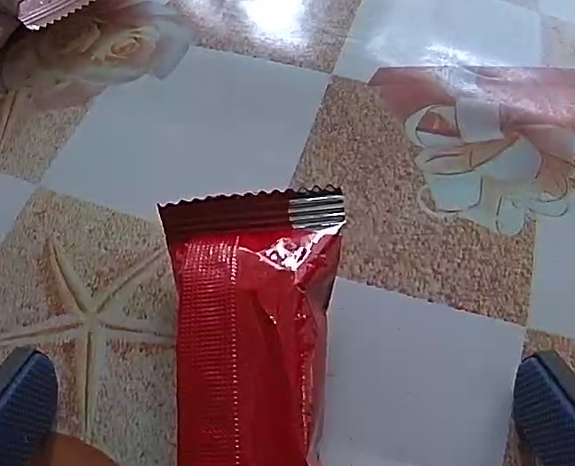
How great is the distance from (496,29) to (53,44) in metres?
0.157

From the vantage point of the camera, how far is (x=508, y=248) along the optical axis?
0.431 ft

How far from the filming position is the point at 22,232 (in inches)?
5.25

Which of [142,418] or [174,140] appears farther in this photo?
[174,140]

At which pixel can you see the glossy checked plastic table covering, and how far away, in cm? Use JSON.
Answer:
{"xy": [456, 17], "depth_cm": 17.8}

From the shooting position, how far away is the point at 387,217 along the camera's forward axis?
0.446 ft

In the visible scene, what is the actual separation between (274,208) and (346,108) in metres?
0.050

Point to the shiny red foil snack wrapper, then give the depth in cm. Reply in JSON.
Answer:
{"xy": [260, 425], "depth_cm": 9.1}

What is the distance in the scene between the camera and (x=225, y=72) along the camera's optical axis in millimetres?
162

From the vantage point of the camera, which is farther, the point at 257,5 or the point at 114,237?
the point at 257,5

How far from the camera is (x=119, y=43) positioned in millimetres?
170

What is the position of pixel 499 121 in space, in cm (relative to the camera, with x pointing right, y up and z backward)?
(6.3, 3.3, -15.3)

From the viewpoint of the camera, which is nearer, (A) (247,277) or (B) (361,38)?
(A) (247,277)

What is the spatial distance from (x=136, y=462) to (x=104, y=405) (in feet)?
0.049

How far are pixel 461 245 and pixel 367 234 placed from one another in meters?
0.024

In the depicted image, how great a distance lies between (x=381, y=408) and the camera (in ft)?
0.367

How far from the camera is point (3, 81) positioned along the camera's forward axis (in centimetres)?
16.3

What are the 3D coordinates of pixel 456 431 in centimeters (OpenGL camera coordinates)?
(3.6, -4.3, -10.9)

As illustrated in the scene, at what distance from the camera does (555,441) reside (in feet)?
0.293
